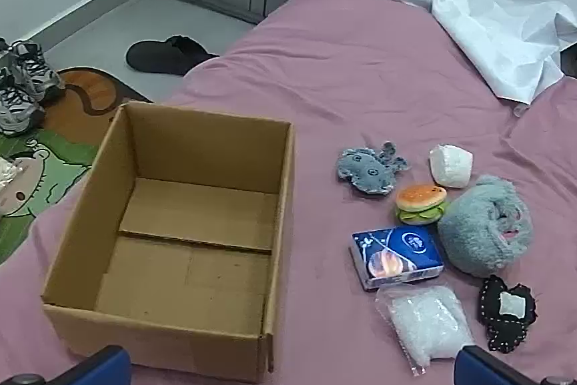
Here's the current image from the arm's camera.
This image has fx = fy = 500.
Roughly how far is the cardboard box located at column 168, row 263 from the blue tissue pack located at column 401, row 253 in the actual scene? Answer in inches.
Approx. 7.9 in.
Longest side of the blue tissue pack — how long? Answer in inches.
Approx. 3.0 in.
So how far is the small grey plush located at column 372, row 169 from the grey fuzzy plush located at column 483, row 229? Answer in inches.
Approx. 5.3 in.
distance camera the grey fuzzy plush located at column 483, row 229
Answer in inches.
Approx. 15.7 in.
